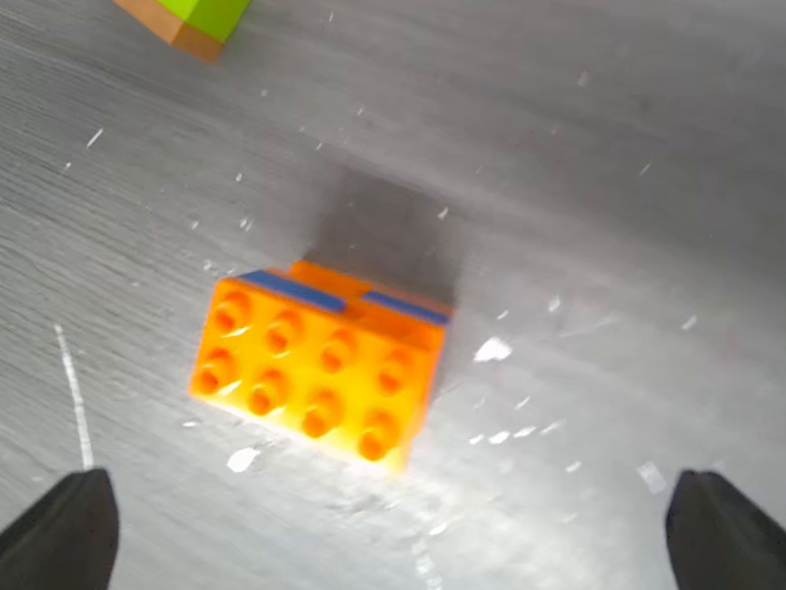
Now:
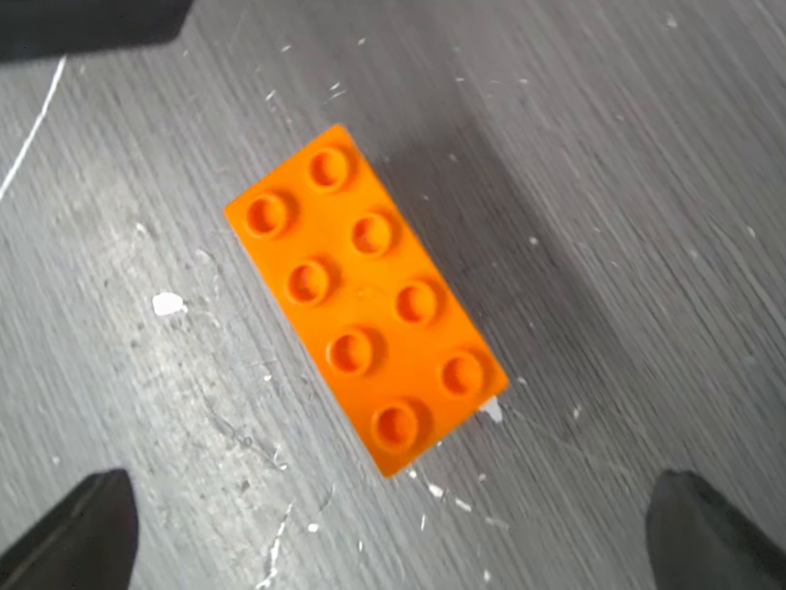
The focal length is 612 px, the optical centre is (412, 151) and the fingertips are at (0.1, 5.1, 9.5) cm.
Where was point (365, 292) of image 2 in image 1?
[303, 374]
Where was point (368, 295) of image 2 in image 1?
[305, 374]
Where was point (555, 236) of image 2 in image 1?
[454, 198]
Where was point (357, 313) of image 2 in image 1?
[306, 391]
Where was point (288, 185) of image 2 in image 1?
[214, 345]
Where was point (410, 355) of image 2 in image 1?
[354, 391]
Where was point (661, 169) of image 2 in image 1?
[491, 90]
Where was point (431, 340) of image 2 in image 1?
[359, 371]
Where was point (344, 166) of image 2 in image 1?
[237, 307]
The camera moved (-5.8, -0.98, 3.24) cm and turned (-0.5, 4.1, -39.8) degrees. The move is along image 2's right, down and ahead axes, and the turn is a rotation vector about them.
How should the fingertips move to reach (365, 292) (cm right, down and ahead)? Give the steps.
In image 1: (303, 374)
Lens distortion: small
Without the rotation = (303, 374) rotated by (0.5, -4.1, 39.8) degrees = (142, 235)
Shift in x = 142 - 365 = -223 px
Pixels from centre = 142 - 412 = -270 px
Depth = (focal length * move right - pixels from centre * move ahead) / shift = (612 * (-5.8) - (-270) * 3.24) / (-223) = (-3549.6 - (-874.8)) / (-223) = -2674.8 / (-223) = 12.0 cm
Right of the camera: about -0.9 cm
Down from the camera: about 2.6 cm
From the fingertips = (right, down, depth) - fingertips = (-0.9, 2.6, 12.0) - (0.1, 5.1, 9.5) = (-1.0, -2.5, 2.5) cm
If I closed now, would that point be between the fingertips? no
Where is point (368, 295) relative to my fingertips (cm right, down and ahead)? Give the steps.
In image 1: (305, 374)
Lens distortion: small
Without the rotation = (305, 374) rotated by (0.5, -4.1, 39.8) degrees = (143, 236)
Shift in x = 143 - 368 = -225 px
Pixels from centre = 143 - 412 = -269 px
Depth = (focal length * move right - pixels from centre * move ahead) / shift = (612 * (-5.8) - (-269) * 3.24) / (-225) = (-3549.6 - (-871.56)) / (-225) = -2678.04 / (-225) = 11.9 cm
Right of the camera: about -0.8 cm
Down from the camera: about 2.6 cm
From the fingertips = (right, down, depth) - fingertips = (-0.8, 2.6, 11.9) - (0.1, 5.1, 9.5) = (-0.9, -2.5, 2.4) cm
If I closed now, would that point be between the fingertips? no
